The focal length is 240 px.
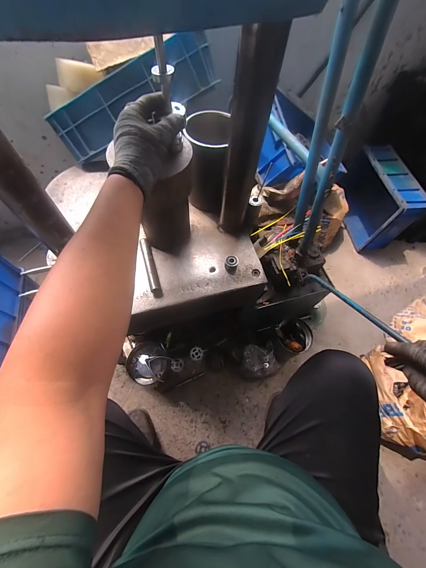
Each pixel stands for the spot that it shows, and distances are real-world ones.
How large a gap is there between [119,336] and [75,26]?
0.937 feet

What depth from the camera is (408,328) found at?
839mm

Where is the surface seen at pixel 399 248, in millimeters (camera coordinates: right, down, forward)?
(907, -175, 1161)

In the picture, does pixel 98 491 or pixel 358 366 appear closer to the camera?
pixel 98 491

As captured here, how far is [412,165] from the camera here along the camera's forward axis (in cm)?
106.4

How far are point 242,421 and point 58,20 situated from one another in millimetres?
948

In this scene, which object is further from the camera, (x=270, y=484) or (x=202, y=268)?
(x=202, y=268)

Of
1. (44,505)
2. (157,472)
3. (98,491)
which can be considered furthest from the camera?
(157,472)

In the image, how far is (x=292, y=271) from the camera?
698mm

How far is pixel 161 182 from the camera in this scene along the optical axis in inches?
14.94

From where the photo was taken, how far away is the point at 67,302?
21.6cm

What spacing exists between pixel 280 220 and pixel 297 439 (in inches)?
23.21

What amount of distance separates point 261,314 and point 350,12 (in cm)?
74.6

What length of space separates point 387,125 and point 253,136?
1120 mm

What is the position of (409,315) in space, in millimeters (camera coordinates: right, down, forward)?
(720, 115, 874)

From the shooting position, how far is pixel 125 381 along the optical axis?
838 millimetres

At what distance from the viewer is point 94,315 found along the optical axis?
0.740 feet

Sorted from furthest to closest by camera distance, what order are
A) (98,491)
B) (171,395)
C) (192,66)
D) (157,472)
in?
(171,395) → (192,66) → (157,472) → (98,491)

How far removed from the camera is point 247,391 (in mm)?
850

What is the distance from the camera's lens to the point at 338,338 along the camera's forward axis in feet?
3.136

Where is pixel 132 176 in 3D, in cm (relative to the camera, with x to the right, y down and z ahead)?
(-10.5, -14.1, 31.2)

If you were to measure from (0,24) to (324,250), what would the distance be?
3.788ft

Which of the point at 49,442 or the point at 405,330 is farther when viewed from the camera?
the point at 405,330
